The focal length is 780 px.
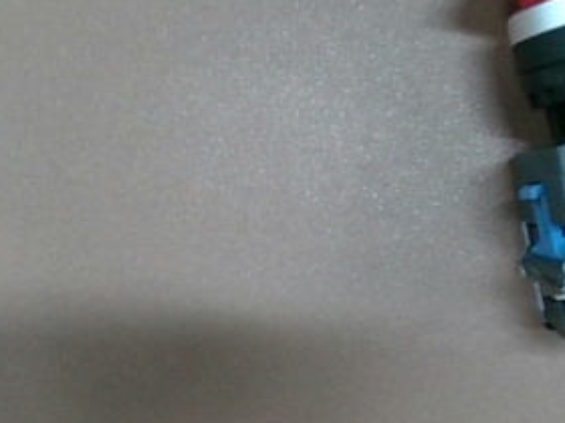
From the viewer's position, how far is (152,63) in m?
0.173

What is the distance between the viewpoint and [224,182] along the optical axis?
0.172 m

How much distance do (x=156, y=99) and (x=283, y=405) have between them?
0.073m

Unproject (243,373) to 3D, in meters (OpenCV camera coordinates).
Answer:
(-0.009, 0.036, 0.170)

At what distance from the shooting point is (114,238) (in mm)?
171

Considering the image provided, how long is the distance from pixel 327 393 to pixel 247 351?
0.066 feet

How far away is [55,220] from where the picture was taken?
17.2 cm

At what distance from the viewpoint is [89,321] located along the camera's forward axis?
0.561 feet

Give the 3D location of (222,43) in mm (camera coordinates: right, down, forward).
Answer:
(-13, -36, 173)

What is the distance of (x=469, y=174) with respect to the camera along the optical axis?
0.171 meters

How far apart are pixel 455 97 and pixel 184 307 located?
0.074 m

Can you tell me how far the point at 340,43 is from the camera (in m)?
0.172

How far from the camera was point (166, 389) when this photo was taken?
170 millimetres

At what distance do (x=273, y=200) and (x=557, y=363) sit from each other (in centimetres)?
7.2

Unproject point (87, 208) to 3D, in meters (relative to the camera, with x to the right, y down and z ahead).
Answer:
(-0.043, -0.001, 0.172)

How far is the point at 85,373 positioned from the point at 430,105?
3.76 inches

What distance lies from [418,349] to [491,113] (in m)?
0.053

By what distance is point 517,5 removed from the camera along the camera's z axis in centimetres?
16.4
